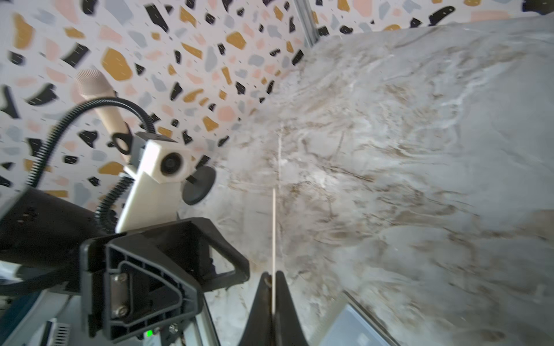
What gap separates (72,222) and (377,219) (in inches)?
13.82

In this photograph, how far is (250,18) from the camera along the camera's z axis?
59.2 cm

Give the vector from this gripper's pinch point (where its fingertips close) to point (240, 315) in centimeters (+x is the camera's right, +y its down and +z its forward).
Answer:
(-5.0, 15.8, 20.5)

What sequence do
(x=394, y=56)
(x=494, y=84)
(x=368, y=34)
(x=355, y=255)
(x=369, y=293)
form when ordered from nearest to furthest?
(x=369, y=293) → (x=355, y=255) → (x=494, y=84) → (x=394, y=56) → (x=368, y=34)

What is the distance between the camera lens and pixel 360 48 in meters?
0.517

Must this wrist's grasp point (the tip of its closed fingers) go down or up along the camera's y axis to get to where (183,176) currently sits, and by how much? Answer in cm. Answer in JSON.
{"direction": "up", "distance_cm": 4.7}

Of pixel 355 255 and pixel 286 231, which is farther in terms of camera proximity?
pixel 286 231

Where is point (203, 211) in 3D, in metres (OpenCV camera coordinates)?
(-0.175, 0.093, 0.488)

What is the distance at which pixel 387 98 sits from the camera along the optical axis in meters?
0.382

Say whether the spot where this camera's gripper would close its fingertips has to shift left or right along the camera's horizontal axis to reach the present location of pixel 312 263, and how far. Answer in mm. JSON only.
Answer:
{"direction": "right", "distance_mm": 58}

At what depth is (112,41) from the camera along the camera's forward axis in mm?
456

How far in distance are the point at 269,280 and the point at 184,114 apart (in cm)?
61.1

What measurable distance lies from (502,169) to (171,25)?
69.7cm

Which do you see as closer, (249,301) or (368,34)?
(249,301)

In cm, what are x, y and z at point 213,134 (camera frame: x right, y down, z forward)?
(-20.3, -11.7, 66.2)

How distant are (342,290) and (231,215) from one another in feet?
0.851

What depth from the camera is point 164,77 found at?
533 millimetres

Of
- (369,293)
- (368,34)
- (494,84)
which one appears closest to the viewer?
(369,293)

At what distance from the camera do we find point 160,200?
180 mm

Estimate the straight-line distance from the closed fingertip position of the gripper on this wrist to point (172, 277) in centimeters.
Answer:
7.0

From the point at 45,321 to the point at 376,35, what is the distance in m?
1.124

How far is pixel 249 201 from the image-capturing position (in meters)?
0.422

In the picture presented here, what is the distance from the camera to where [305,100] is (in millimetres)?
518

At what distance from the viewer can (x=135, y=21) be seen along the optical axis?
1.523 feet

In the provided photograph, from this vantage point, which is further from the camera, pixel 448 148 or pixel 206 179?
pixel 206 179

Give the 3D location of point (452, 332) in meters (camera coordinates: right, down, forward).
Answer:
(0.173, 0.145, 0.188)

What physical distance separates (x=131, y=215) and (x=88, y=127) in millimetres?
489
